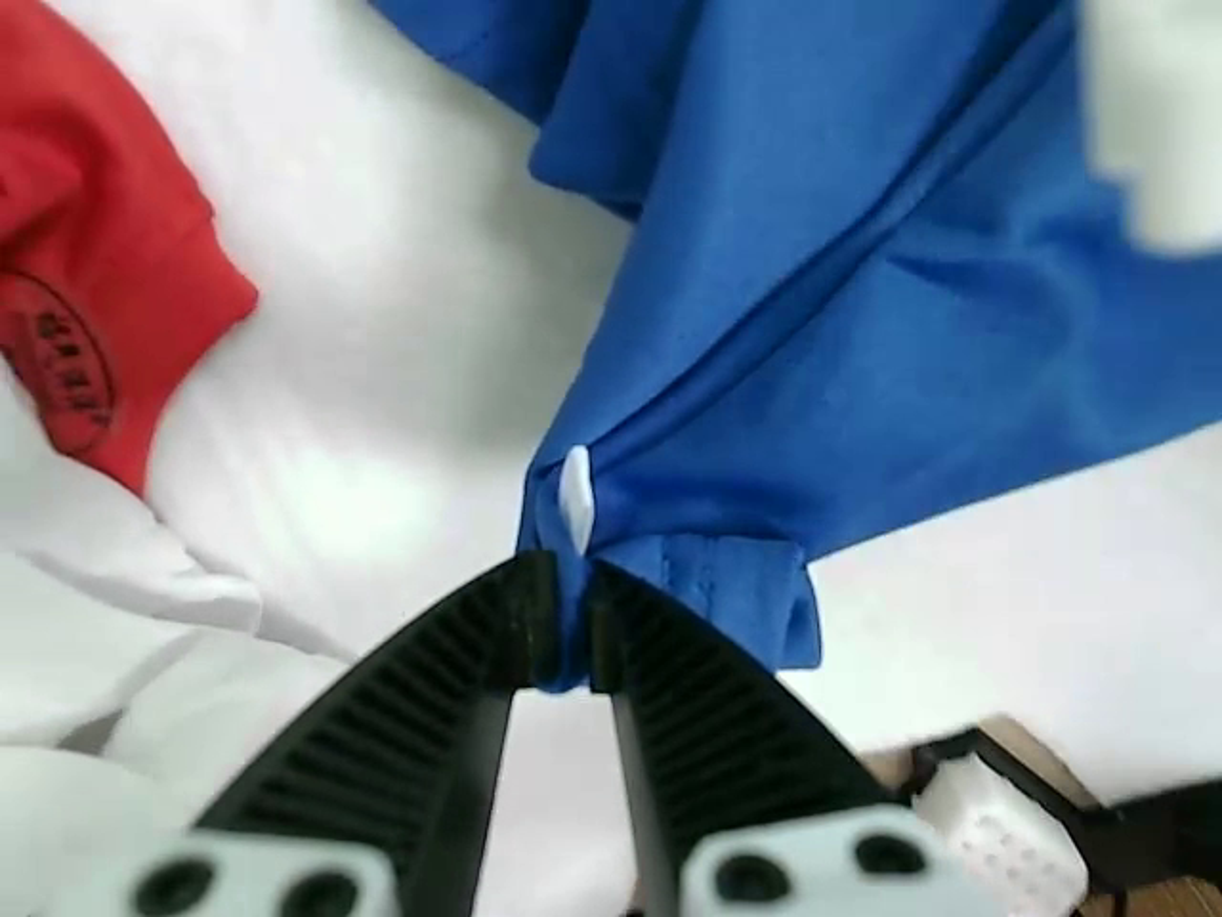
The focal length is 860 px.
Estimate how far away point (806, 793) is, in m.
0.08
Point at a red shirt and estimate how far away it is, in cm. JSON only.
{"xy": [96, 287], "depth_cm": 13.4}
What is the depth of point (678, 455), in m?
0.15
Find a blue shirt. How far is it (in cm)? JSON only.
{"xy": [860, 325], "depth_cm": 14.2}
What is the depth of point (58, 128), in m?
0.12
